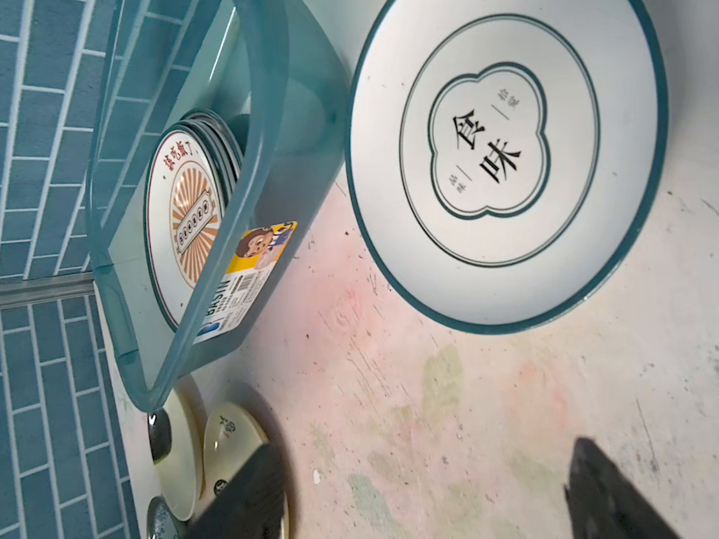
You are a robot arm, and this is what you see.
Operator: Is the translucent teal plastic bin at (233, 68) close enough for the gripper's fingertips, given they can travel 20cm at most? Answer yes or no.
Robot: no
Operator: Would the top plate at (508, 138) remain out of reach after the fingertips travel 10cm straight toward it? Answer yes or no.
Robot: yes
